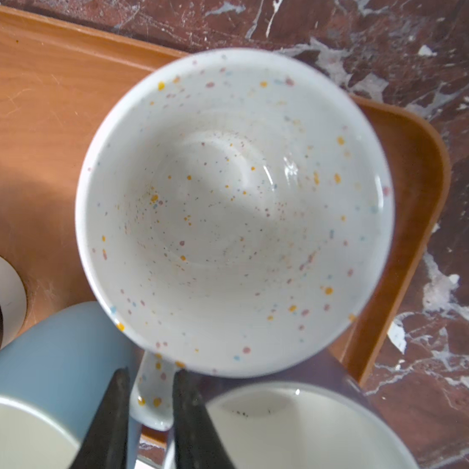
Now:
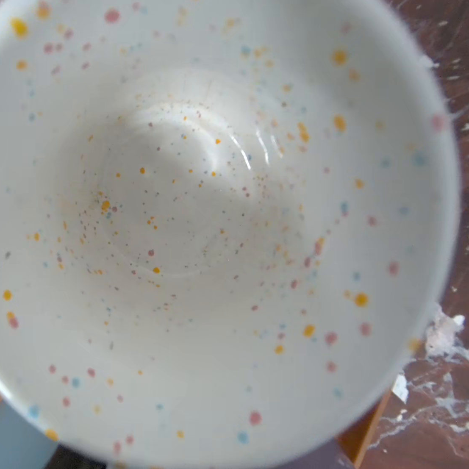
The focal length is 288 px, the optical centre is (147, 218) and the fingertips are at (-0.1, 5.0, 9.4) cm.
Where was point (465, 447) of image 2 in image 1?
[459, 400]
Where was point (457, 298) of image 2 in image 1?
[452, 259]
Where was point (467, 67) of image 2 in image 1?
[462, 56]
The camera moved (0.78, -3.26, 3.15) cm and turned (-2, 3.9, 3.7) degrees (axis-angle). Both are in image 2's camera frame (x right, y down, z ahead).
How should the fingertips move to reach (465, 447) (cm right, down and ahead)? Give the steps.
In image 1: (459, 400)
Lens distortion: small
Without the rotation = (459, 400) rotated by (2, -3.9, -3.7) degrees = (424, 357)
Parallax in y = 357 - 447 = -90 px
Pixels from centre = 357 - 218 = 139 px
Depth = (focal length * move down - pixels from centre * move ahead) / parallax = (288 * (-3.26) - 139 * 3.15) / (-90) = (-938.88 - 437.85) / (-90) = -1376.73 / (-90) = 15.3 cm
Right of the camera ~ 17.0 cm
Down from the camera ~ 11.4 cm
Offset = (right, down, depth) - fingertips = (17.0, 11.4, 15.3) - (-0.1, 5.0, 9.4) = (17.1, 6.4, 5.9) cm
If I closed now, would that point be between the fingertips? no
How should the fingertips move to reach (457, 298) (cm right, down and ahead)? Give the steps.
In image 1: (452, 259)
Lens distortion: small
Without the rotation = (452, 259) rotated by (2, -3.9, -3.7) degrees = (414, 229)
Parallax in y = 229 - 298 = -69 px
Pixels from centre = 229 - 218 = 11 px
Depth = (focal length * move down - pixels from centre * move ahead) / parallax = (288 * (-3.26) - 11 * 3.15) / (-69) = (-938.88 - 34.65) / (-69) = -973.53 / (-69) = 14.1 cm
Right of the camera ~ 15.3 cm
Down from the camera ~ 3.7 cm
Offset = (right, down, depth) - fingertips = (15.3, 3.7, 14.1) - (-0.1, 5.0, 9.4) = (15.4, -1.3, 4.7) cm
If I closed now, would that point be between the fingertips? no
